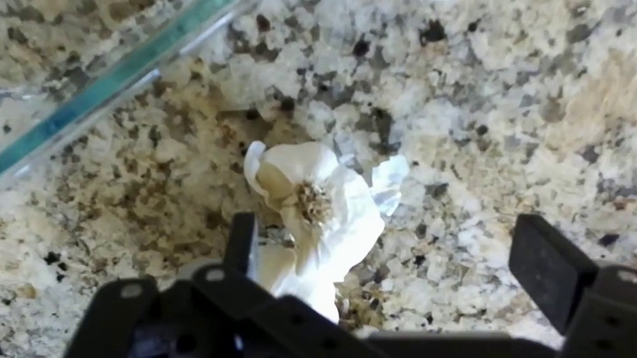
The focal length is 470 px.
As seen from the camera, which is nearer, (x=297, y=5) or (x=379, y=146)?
(x=297, y=5)

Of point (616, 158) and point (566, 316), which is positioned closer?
point (566, 316)

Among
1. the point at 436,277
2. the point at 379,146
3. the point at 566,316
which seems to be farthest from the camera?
the point at 436,277

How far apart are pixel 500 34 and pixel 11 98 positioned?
19.9cm

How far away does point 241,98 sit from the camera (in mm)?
194

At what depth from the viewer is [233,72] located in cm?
19.1

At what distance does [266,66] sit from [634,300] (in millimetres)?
143

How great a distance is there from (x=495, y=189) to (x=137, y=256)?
0.166 metres

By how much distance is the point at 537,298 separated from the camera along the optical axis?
0.145m

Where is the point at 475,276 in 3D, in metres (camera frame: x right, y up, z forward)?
(0.074, -0.046, 0.226)

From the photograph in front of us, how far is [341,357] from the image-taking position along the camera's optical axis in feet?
0.264

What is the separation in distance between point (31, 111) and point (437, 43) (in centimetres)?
16.8

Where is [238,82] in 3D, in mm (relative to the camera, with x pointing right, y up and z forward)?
(-33, 39, 192)

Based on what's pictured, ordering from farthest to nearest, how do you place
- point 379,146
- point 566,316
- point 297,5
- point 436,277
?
point 436,277 → point 379,146 → point 297,5 → point 566,316

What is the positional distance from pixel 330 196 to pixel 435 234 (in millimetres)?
66

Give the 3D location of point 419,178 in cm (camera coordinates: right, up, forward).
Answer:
(4.4, 0.0, 20.9)

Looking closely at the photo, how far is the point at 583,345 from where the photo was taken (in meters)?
0.086

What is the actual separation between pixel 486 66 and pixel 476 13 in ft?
0.068

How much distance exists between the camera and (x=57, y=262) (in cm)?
21.7

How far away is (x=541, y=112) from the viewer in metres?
0.201

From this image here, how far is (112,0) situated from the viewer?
17.9 centimetres

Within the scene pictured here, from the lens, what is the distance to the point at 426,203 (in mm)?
213
